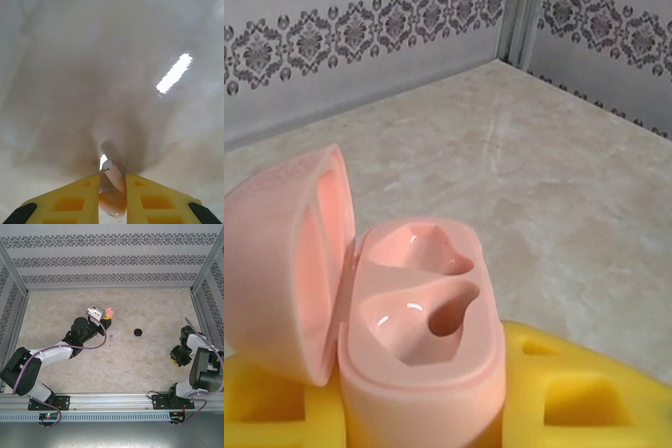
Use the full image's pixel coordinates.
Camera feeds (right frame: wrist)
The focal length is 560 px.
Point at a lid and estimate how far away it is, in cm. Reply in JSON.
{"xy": [278, 277], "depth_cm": 6.4}
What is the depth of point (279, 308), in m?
0.064
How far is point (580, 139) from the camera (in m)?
0.611
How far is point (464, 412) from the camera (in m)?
0.060
